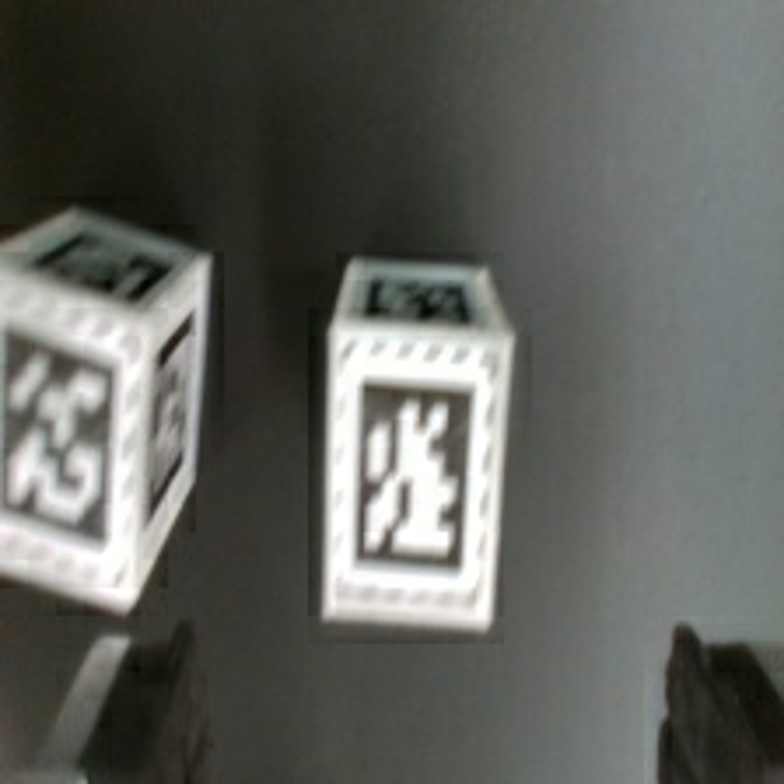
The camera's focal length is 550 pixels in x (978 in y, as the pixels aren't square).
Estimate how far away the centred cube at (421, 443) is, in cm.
9.7
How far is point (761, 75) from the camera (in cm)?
11.7
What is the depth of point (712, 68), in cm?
11.7
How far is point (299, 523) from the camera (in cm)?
13.3
